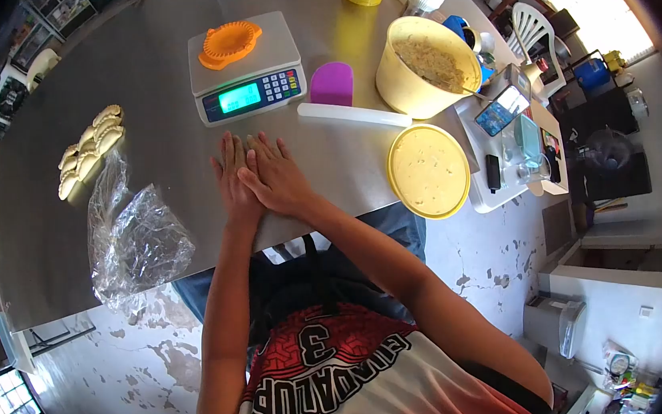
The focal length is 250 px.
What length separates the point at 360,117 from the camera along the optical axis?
1.489ft

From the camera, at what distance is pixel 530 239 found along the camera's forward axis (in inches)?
58.83

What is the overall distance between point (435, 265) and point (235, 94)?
54.79 inches

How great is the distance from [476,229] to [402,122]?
126.5 cm

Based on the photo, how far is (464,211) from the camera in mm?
1397

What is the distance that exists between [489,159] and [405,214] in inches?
12.19

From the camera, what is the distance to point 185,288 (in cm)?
46.0

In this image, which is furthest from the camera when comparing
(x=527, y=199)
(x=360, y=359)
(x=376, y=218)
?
(x=527, y=199)

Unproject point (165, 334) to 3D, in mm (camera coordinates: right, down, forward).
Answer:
(-1007, 763, 1089)

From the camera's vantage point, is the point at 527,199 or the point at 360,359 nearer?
the point at 360,359

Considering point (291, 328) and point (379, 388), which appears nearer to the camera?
point (379, 388)

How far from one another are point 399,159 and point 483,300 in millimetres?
1479

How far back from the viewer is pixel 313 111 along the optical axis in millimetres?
445

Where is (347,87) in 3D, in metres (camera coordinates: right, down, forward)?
(0.035, -0.245, 0.462)

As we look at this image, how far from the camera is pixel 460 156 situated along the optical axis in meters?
0.486

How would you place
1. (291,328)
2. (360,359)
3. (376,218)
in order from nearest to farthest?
(360,359), (291,328), (376,218)

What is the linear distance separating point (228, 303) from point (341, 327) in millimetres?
195

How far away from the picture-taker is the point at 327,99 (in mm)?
459

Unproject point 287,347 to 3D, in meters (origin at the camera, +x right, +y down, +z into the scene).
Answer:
(-0.068, 0.223, 0.340)

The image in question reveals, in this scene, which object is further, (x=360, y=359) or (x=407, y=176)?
(x=407, y=176)

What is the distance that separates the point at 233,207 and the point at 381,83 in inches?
14.33

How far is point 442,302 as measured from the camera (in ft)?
1.037

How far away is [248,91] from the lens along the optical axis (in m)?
0.420
